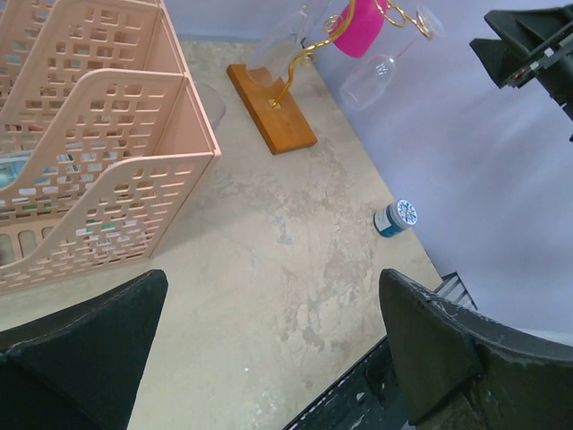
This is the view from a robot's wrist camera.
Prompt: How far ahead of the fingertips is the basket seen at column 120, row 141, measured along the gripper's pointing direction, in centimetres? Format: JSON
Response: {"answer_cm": 21.7}

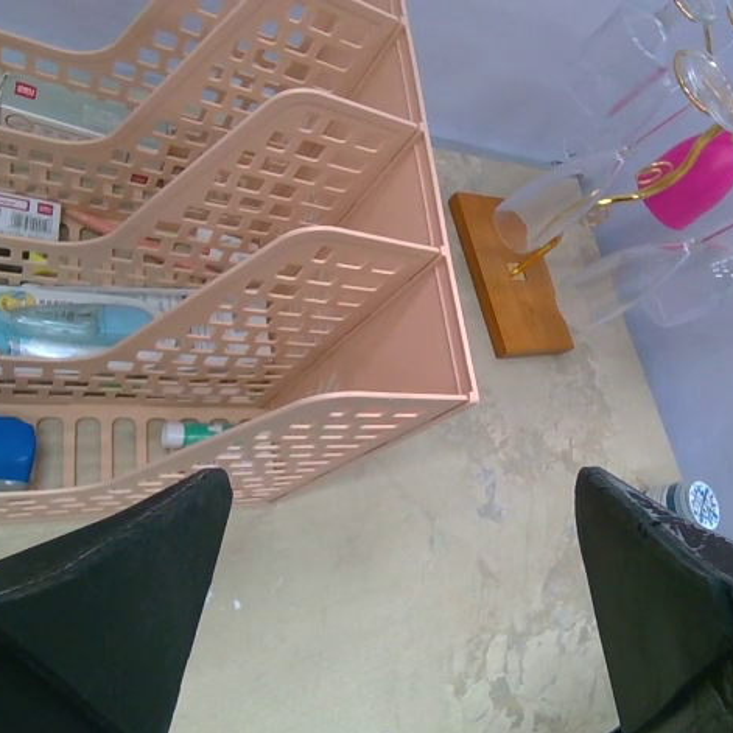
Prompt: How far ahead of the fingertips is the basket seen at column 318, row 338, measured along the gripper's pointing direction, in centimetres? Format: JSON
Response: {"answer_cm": 20.2}

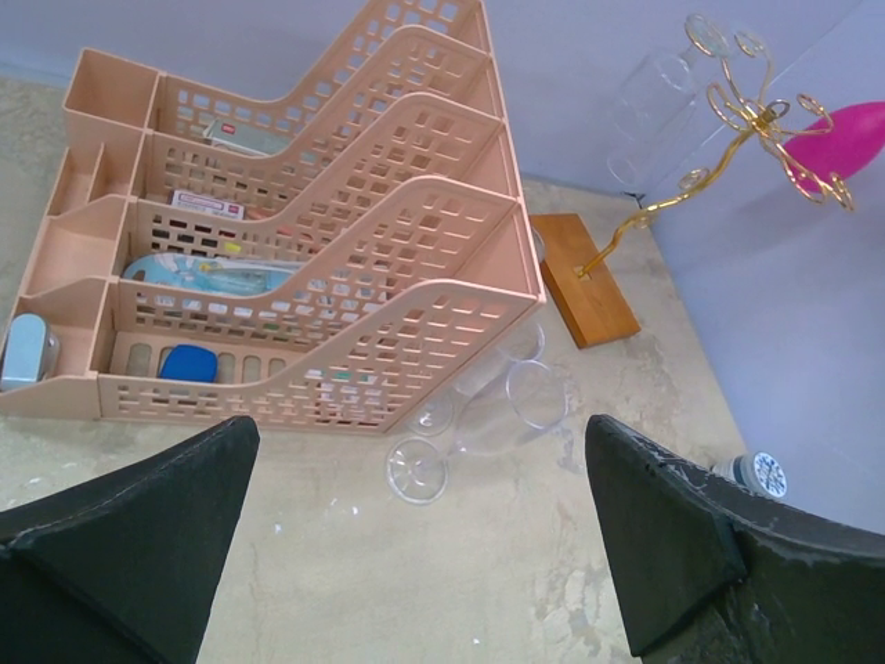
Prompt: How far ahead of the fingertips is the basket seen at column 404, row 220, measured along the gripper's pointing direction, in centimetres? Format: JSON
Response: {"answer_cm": 23.7}

